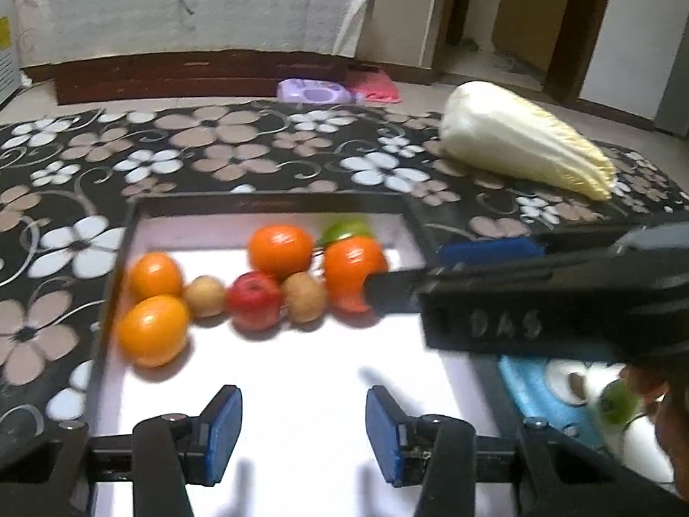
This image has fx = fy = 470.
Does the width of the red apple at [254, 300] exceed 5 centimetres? No.
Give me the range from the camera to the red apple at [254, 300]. Relative to the camera, the red apple at [254, 300] sits at a depth of 23.4 centimetres.
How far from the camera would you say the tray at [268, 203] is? The tray at [268, 203] appears at a camera distance of 28.5 centimetres.
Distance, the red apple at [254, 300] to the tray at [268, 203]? The straight-line distance between the red apple at [254, 300] and the tray at [268, 203] is 7.8 centimetres.
